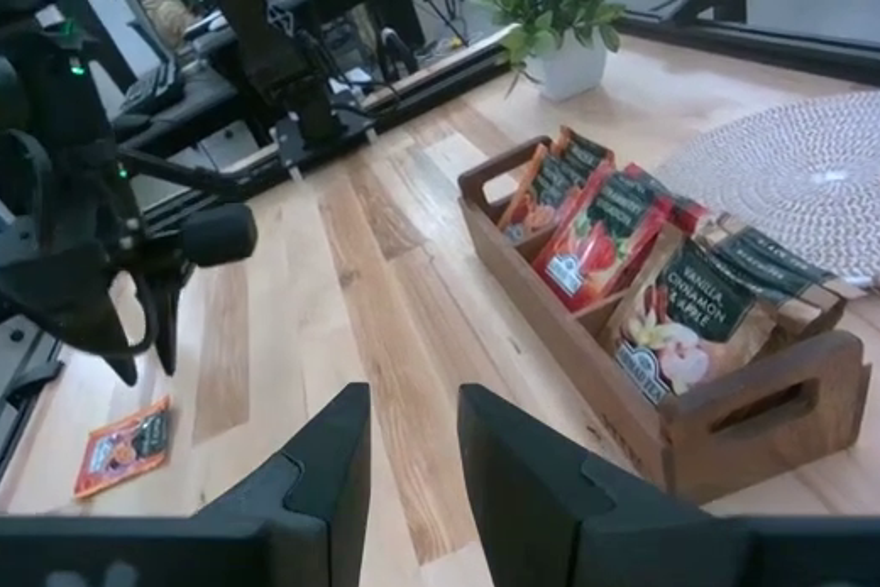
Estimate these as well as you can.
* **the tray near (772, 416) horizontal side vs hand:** right
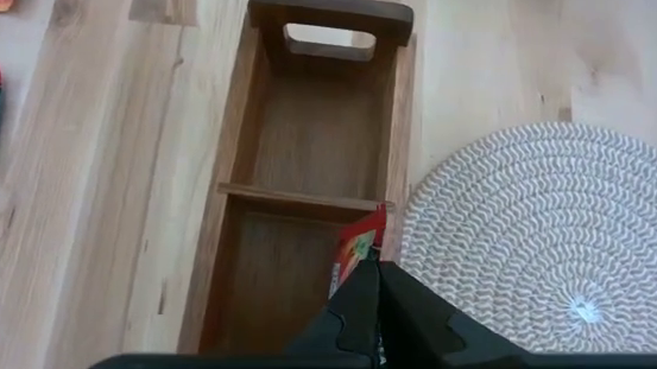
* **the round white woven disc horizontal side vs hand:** right
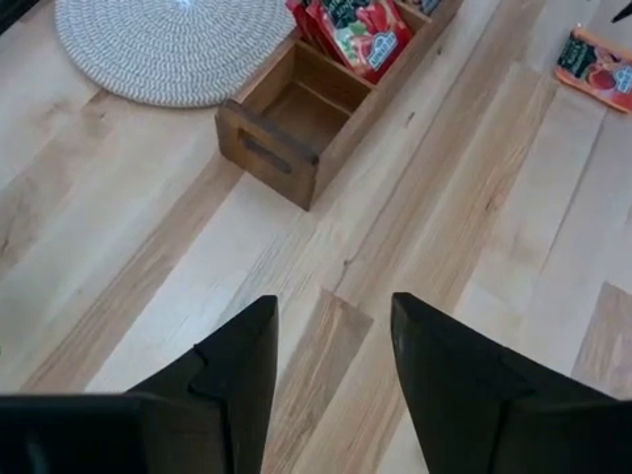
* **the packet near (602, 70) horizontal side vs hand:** right
